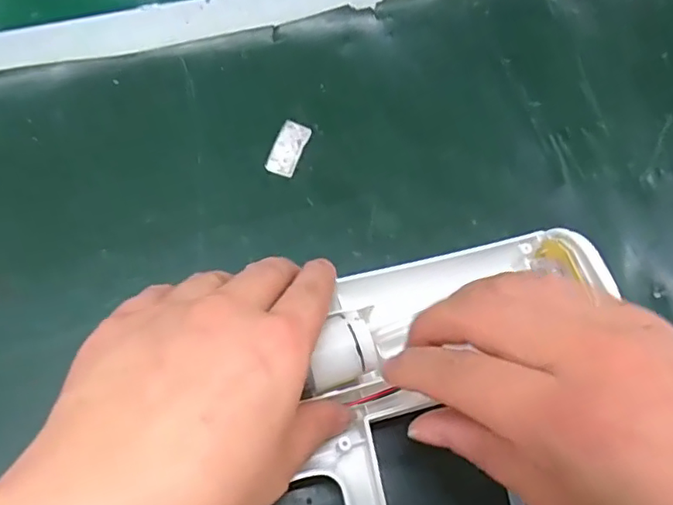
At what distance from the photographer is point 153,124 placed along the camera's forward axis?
31.1cm

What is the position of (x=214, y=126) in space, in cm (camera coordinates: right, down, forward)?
(-6.9, -7.1, 31.5)

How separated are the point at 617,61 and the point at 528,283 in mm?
236

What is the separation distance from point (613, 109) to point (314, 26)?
0.183m

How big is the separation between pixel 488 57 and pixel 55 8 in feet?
0.912

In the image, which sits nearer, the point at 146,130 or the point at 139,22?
the point at 146,130

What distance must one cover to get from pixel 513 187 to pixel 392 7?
0.135 metres

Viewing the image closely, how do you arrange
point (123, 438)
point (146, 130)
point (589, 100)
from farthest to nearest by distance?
point (589, 100) > point (146, 130) > point (123, 438)

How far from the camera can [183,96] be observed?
0.322 metres

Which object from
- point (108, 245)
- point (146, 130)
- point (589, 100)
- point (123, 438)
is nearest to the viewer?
point (123, 438)

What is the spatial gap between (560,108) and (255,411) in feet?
0.866

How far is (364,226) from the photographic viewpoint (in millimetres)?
299

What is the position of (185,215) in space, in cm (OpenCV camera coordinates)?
(-7.8, -1.9, 29.0)

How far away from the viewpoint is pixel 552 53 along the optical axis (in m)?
0.354

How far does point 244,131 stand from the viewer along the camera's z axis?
31.5 cm

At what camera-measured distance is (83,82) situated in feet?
1.041

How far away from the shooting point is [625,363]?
167mm

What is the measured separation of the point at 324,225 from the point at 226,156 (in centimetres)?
6.7

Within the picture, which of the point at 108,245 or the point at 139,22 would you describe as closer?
the point at 108,245

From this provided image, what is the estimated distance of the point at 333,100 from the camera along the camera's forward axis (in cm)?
32.9

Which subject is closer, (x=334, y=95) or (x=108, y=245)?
(x=108, y=245)

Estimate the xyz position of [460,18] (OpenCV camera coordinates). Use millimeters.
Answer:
(76, -144, 355)

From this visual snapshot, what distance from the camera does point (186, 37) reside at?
1.115 ft
